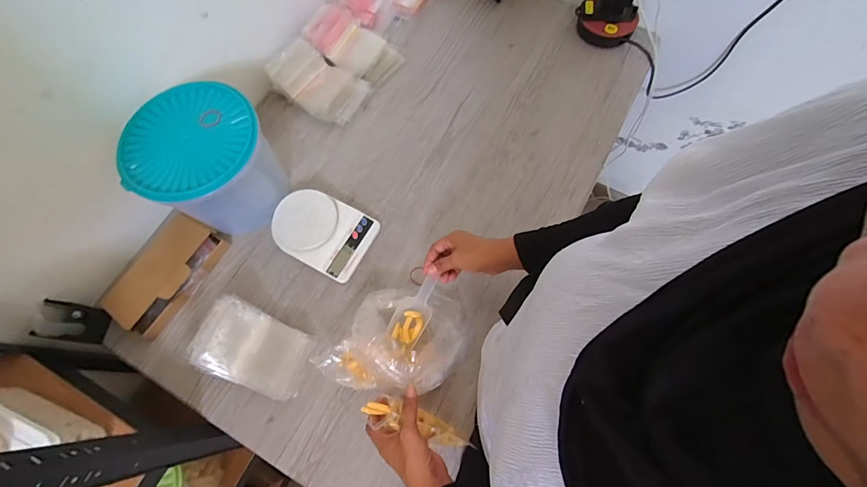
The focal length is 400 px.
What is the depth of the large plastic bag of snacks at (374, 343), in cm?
62.5
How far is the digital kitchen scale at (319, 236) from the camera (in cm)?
72.8
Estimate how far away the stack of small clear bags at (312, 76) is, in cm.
82.5
